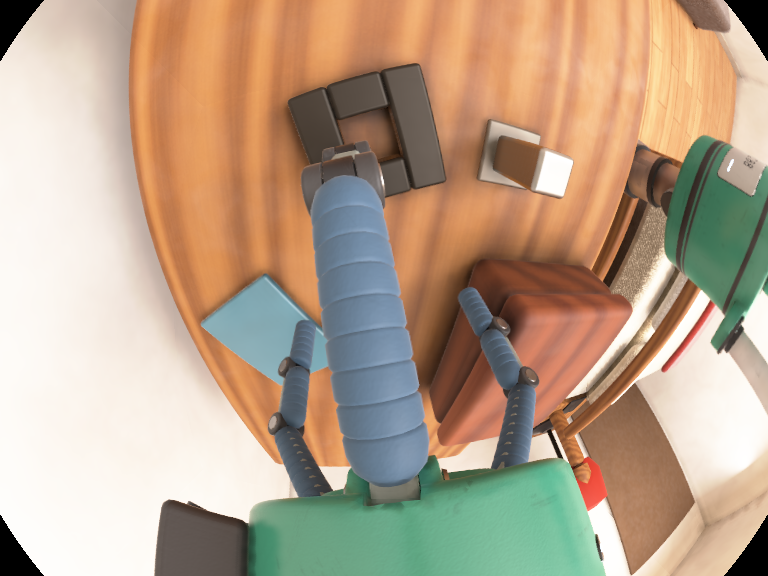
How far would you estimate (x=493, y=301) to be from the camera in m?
0.196

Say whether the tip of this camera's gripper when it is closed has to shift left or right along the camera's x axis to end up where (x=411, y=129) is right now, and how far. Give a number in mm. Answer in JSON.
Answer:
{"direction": "right", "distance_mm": 22}

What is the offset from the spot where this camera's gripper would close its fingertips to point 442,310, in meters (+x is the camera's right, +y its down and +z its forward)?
(0.064, 0.034, 0.091)

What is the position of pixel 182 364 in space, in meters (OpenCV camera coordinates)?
(-0.511, 0.194, 0.529)

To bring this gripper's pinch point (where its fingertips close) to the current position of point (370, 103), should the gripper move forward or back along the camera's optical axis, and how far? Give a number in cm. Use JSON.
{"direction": "back", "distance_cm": 4.1}

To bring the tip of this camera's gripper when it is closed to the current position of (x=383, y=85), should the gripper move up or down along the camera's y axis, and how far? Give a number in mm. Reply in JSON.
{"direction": "up", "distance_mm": 111}

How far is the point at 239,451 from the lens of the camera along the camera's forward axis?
31.18 inches

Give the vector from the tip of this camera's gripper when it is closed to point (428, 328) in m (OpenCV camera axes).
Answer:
(0.052, 0.054, 0.105)

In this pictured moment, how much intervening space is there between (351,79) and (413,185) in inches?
3.20

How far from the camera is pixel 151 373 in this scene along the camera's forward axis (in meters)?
0.398

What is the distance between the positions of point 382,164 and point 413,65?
6.9 centimetres

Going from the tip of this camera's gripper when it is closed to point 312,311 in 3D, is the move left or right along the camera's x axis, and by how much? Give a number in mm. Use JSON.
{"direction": "left", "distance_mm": 64}

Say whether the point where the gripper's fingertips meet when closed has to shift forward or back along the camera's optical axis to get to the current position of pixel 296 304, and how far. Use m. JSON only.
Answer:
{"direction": "forward", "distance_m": 0.062}

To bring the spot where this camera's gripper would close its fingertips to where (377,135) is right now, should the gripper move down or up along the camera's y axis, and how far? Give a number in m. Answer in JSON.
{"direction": "up", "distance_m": 0.093}

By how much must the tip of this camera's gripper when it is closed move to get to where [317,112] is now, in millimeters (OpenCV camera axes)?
(-36, -95, -41)

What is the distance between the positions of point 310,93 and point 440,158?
9.3 cm

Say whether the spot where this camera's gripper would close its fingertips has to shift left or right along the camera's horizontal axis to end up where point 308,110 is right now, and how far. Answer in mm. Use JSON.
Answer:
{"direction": "left", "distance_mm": 41}

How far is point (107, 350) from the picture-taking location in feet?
0.904

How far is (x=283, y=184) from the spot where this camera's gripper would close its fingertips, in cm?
9.4

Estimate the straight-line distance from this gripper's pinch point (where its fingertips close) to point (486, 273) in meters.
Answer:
0.096
